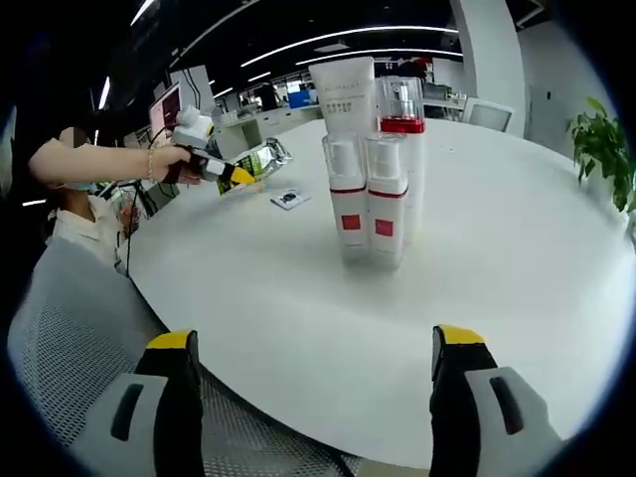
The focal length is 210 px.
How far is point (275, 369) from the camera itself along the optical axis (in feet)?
0.455

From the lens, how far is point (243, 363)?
0.145 m

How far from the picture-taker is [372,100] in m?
0.147

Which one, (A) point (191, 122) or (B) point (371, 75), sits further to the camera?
(A) point (191, 122)

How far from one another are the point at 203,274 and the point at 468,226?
0.343 metres

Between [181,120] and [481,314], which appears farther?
[181,120]

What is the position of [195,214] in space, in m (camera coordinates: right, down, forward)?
(-0.253, -0.053, 0.392)

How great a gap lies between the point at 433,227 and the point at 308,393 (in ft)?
0.723

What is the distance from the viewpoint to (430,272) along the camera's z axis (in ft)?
0.586

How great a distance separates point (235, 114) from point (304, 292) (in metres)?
3.983

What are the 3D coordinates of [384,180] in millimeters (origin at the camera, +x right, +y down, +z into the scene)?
(48, -41, 138)

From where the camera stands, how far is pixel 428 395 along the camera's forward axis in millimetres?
98

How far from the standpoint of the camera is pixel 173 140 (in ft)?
0.912

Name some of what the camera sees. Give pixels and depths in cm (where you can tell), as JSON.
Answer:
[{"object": "grey mesh chair", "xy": [71, 349]}, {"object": "tall white tube", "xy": [346, 94], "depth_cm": 15.2}, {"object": "clear-capped bottle", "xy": [401, 110]}]

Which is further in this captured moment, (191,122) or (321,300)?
(191,122)

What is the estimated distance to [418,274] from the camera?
0.181 meters

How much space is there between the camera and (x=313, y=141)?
638mm

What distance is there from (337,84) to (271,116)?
115.54 inches
